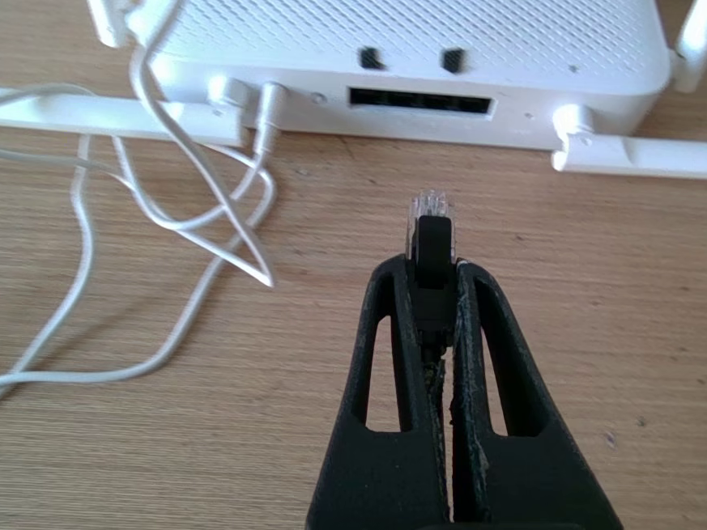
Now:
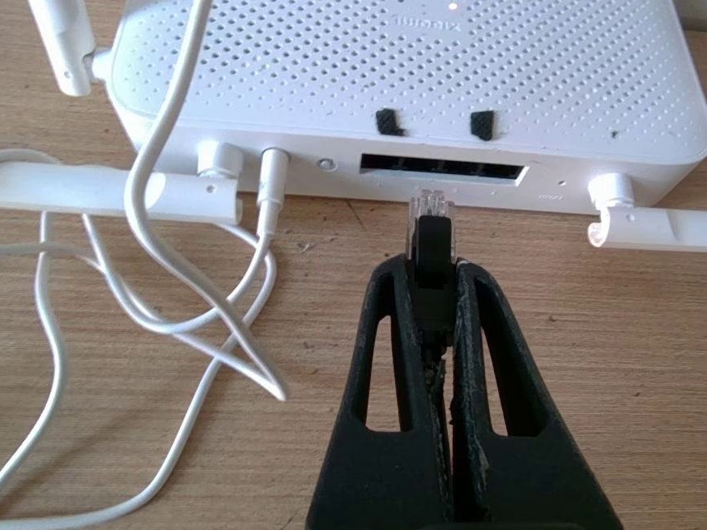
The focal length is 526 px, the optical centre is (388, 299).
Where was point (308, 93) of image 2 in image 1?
[302, 35]
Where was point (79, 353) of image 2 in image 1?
[109, 252]
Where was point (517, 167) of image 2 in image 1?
[487, 101]
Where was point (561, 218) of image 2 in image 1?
[532, 153]
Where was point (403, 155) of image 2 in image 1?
[384, 89]
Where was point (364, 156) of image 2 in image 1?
[351, 90]
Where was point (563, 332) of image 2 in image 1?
[529, 249]
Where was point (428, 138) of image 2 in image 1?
[405, 72]
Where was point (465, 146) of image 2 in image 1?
[437, 78]
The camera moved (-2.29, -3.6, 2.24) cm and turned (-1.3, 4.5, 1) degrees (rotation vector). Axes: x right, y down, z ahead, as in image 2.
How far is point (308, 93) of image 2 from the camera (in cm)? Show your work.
Same point in image 1: (302, 35)
Lens distortion: small
Corrected for the turn = (302, 35) rotated by (1.3, -4.5, -1) degrees = (253, 17)
Disparity in y = 17 - 93 = -76 px
Pixels from centre = 17 - 299 = -282 px
Depth = (focal length * move down - pixels from centre * move ahead) / disparity = (526 * (-3.6) - (-282) * 2.24) / (-76) = (-1893.6 - (-631.68)) / (-76) = -1261.92 / (-76) = 16.6 cm
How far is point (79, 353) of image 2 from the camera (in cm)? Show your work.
Same point in image 1: (109, 252)
Lens distortion: small
Corrected for the turn = (109, 252) rotated by (1.3, -4.5, -1) degrees = (52, 243)
Disparity in y = 243 - 353 = -110 px
Pixels from centre = 243 - 299 = -56 px
Depth = (focal length * move down - pixels from centre * move ahead) / disparity = (526 * (-3.6) - (-56) * 2.24) / (-110) = (-1893.6 - (-125.44)) / (-110) = -1768.16 / (-110) = 16.1 cm
